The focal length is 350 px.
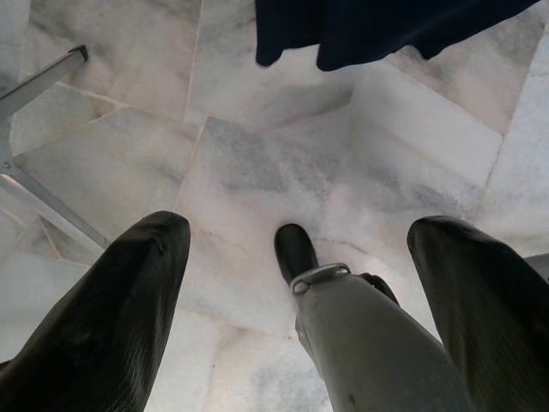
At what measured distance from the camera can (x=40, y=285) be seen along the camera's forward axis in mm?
629

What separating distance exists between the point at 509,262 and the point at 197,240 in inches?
23.84

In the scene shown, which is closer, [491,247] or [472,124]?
[491,247]

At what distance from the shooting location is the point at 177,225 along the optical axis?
9.2 centimetres

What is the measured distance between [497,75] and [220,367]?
77.1cm

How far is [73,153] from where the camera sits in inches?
24.93

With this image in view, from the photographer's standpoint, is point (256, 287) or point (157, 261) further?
point (256, 287)

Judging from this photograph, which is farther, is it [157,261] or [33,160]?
[33,160]

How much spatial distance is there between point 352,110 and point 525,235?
42.2cm

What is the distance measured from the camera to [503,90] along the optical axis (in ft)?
2.21

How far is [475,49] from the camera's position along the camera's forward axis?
2.200 feet

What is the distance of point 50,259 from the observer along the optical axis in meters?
0.63

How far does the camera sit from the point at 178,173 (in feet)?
2.10

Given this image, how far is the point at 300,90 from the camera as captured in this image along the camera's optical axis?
650mm

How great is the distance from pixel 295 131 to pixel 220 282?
1.029 ft

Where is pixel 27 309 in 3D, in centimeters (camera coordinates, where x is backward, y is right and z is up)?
(-62.8, -45.2, -18.8)

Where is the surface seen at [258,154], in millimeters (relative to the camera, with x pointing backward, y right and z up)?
(-647, -33, 96)

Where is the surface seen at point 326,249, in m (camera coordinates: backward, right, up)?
(-0.653, 0.094, -0.082)

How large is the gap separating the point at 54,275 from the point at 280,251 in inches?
16.31

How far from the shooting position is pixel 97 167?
63.5 centimetres

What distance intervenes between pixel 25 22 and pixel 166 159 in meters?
0.36
